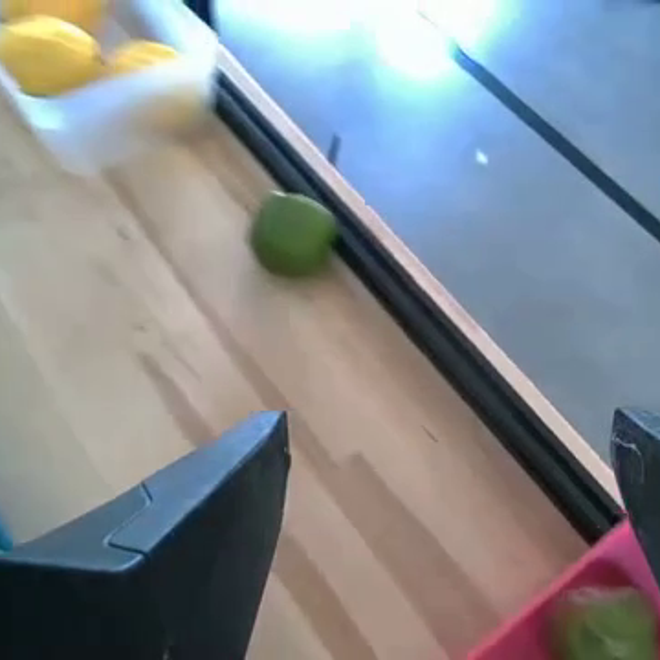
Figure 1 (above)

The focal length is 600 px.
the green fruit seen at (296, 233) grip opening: 5.0cm
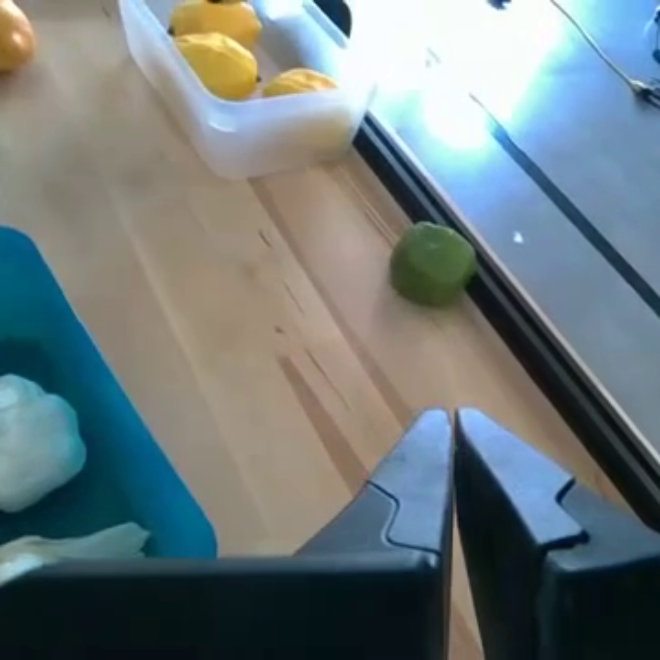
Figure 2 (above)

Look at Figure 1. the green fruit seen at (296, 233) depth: 35.4cm
